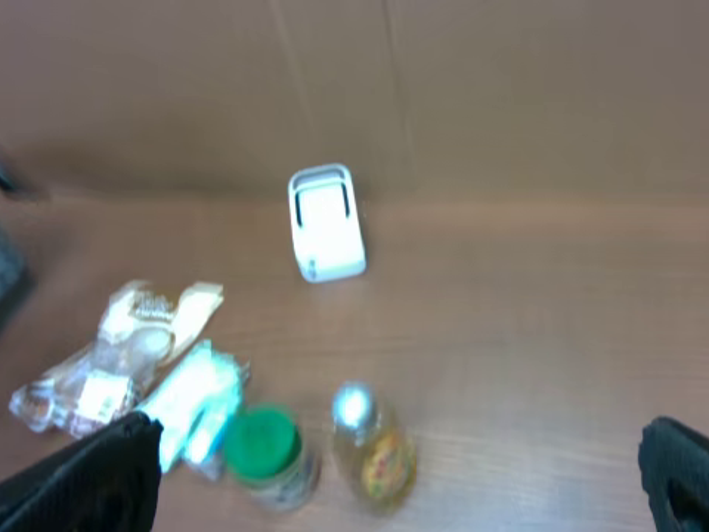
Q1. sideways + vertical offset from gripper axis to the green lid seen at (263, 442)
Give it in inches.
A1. The alignment correction needed for the green lid seen at (263, 442) in the gripper's frame is 5.2 inches to the left and 9.8 inches down.

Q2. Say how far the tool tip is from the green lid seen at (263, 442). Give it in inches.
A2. The Euclidean distance from the gripper fingertips to the green lid seen at (263, 442) is 14.7 inches.

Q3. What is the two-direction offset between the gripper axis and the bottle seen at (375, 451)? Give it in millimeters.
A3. In the gripper's own frame, pointing the fingers straight at the bottle seen at (375, 451) calls for a shift of 30 millimeters to the left and 217 millimeters down.

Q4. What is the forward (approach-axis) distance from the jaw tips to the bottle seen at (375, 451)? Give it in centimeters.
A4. Only counting the approach direction, the bottle seen at (375, 451) is forward of the fingertip plane by 20.7 centimeters.

